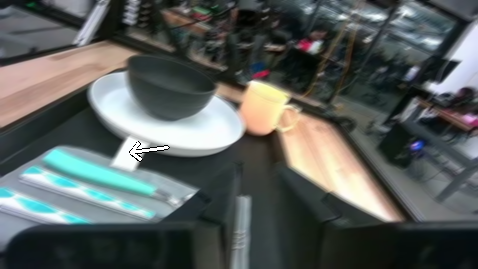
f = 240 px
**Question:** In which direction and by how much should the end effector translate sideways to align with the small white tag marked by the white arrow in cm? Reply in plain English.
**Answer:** Probably 13.7 cm left.

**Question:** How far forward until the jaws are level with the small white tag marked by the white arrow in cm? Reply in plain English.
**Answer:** Approx. 16.5 cm.

